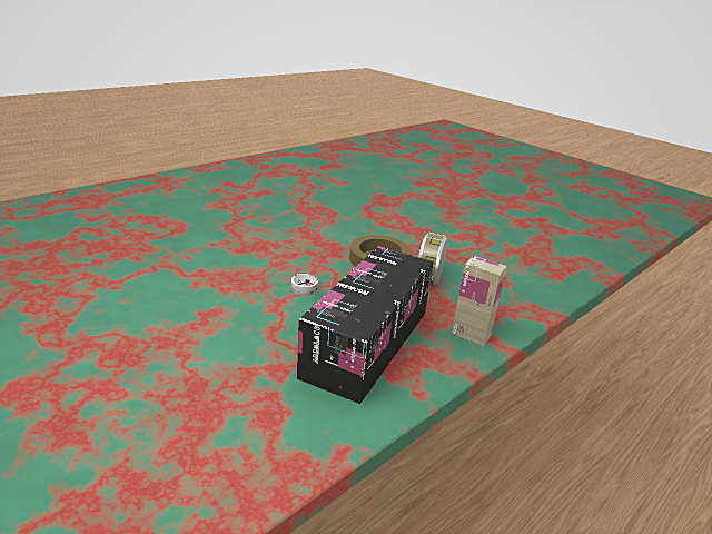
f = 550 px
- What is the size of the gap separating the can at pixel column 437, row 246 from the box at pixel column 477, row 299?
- 9.0 cm
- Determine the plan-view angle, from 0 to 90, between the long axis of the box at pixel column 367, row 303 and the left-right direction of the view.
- 64 deg
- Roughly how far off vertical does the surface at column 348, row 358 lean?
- 0 deg
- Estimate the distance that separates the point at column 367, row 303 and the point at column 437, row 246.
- 24.0 cm
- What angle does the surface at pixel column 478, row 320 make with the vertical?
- 0 deg
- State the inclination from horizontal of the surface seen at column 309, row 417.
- 0 deg
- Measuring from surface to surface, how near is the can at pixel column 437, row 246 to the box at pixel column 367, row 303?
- 5.9 cm
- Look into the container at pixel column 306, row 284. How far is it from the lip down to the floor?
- 1.3 cm
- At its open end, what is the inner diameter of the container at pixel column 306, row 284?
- 3.8 cm
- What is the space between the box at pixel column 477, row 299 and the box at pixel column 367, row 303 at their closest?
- 5.2 cm
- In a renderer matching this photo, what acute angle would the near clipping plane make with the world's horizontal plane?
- 61 deg
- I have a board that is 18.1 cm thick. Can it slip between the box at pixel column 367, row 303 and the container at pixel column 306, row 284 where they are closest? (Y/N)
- N
